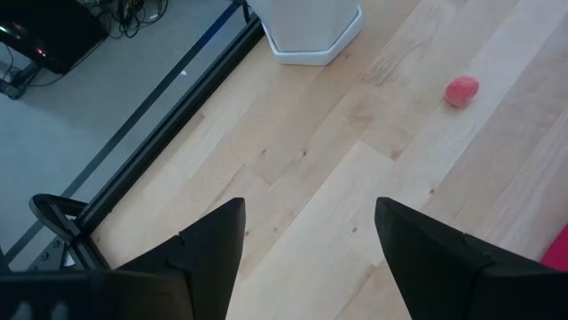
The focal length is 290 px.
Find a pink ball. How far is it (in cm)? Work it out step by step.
Pixel: (462, 89)
Edge pixels: (452, 81), (471, 99)
Span in pixels = sqrt((471 - 452)^2 + (99 - 81)^2) = 26 px
True span: about 2.7 cm
Distance from the camera = focal length * true span / span in pixels = 290 * 2.7 / 26 = 30.1 cm
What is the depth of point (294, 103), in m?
0.36
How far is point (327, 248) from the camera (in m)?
0.29
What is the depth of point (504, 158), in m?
0.27
